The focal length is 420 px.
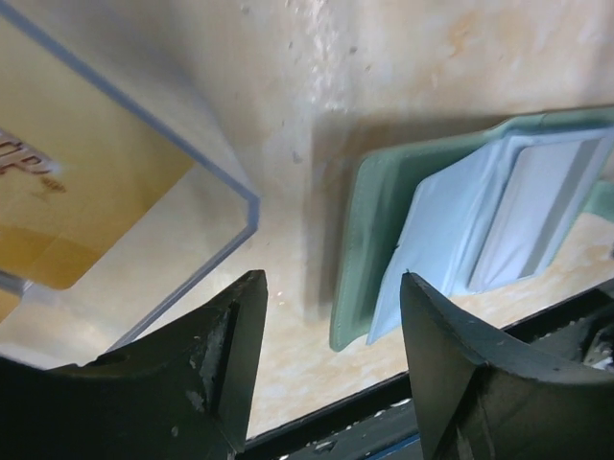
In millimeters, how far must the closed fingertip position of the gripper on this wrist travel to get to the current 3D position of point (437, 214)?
58

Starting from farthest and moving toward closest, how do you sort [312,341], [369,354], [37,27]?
[369,354]
[312,341]
[37,27]

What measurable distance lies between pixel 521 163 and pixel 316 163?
93mm

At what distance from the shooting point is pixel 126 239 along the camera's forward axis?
5.74 inches

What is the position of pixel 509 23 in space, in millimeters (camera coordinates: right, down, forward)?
(74, -76, 147)

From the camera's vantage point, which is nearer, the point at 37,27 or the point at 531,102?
the point at 37,27

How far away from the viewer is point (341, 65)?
135 millimetres

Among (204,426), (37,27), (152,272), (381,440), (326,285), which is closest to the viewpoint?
(204,426)

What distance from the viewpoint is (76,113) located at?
0.384ft

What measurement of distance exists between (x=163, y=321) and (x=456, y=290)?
0.15m

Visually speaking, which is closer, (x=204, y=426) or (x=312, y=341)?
(x=204, y=426)

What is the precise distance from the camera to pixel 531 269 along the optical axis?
9.07 inches

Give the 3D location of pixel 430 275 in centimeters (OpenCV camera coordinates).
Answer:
(6.0, 2.2, 19.7)

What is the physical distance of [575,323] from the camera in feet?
1.07

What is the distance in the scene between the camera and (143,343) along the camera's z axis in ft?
0.28

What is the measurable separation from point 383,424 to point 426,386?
0.23m

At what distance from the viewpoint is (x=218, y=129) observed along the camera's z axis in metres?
0.13

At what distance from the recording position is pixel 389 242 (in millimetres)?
176

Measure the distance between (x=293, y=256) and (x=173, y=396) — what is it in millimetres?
112

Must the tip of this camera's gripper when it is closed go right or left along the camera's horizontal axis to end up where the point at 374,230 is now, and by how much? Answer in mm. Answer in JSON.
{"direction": "right", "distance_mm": 19}

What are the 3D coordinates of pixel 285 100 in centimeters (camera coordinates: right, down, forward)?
(-0.7, -4.2, 13.5)

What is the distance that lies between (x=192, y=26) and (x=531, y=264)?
209mm

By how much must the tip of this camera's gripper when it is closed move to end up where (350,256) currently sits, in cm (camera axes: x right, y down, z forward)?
(1.0, -0.8, 2.5)

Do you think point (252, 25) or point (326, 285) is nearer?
point (252, 25)

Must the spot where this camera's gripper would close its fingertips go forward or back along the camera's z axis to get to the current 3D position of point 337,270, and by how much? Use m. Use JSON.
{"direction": "forward", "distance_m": 0.043}

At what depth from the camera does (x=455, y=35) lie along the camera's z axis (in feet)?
0.47

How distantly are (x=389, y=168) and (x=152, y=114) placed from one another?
8.3cm
